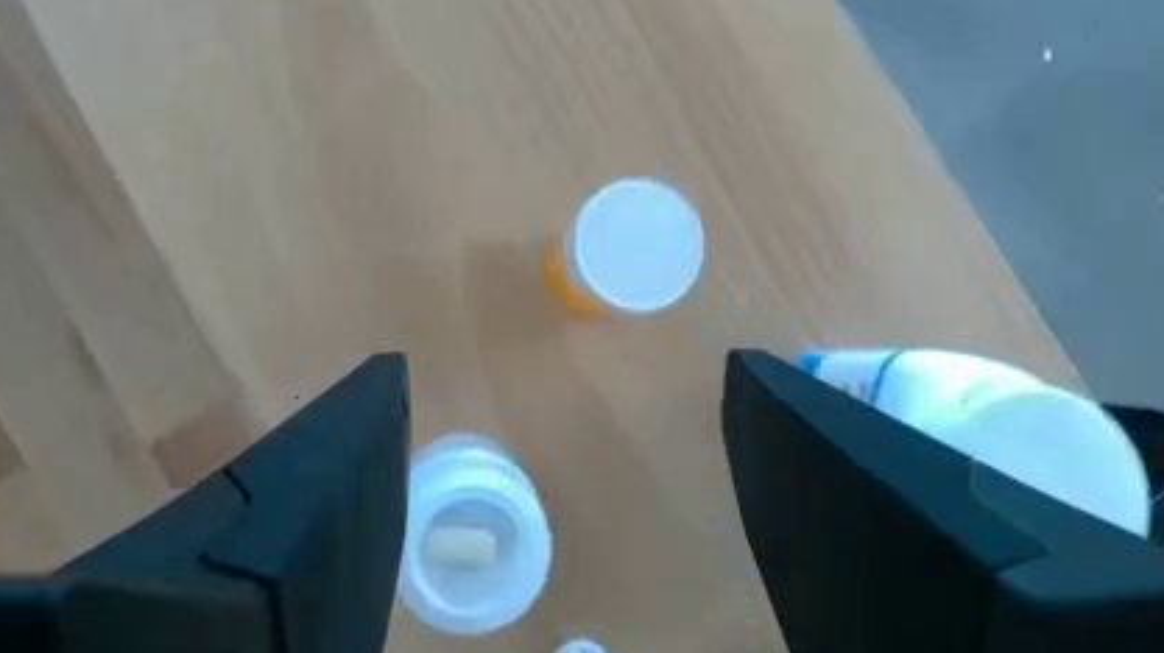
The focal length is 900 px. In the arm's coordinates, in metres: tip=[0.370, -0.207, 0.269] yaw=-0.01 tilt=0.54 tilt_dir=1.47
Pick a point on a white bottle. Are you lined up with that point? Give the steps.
White bottle: pixel (1014, 422)
Spot straight below the gripper: (509, 389)
Gap right in the picture ≈ 0.082 m
Gap up in the picture ≈ -0.005 m
Picture right, in the arm's axes = (cos(yaw), sin(yaw)) = (cos(-0.01), sin(-0.01)) = (1.000, -0.010)
Picture up, in the arm's axes = (-sin(yaw), cos(yaw)) = (0.010, 1.000)
Move = gap right * picture right + gap up * picture up = 0.082 * (1.000, -0.010) + (-0.005) * (0.010, 1.000) = (0.082, -0.006) m
Goal = tip + move = (0.370, -0.207) + (0.082, -0.006) = (0.452, -0.213) m
Distance to move = sqrt(0.082^2 + (-0.006)^2) = 0.082 m
Lined up (within 0.02 m)? 0.082 >= 0.02, so no
